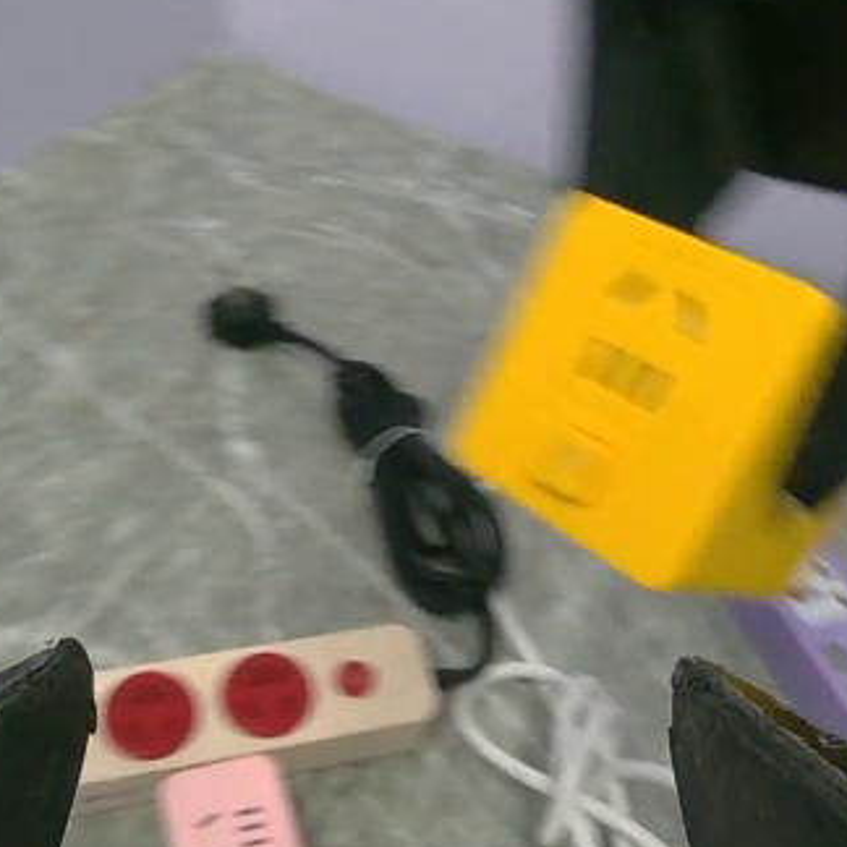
If I flick the yellow plug sideways toward whichever left-or-right border of the image is closest, does it go left or right?
a: right
b: left

a

Of the two sideways gaps around the yellow plug, is the gap to the left border the smaller one?
a: yes
b: no

b

